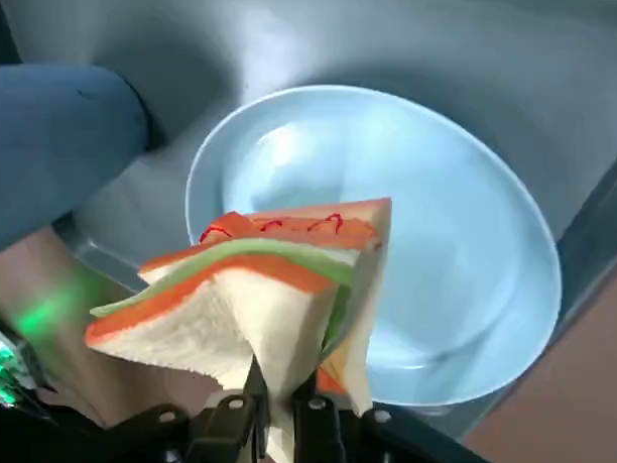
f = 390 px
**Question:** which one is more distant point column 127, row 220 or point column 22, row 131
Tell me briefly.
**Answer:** Point column 127, row 220 is more distant.

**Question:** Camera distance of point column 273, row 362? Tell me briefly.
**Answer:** Approximately 0.123 m.

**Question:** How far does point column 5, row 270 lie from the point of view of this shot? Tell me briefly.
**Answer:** 0.468 m.

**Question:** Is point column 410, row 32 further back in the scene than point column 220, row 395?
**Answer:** yes

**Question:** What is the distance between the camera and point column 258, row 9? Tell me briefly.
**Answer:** Its depth is about 0.162 m.

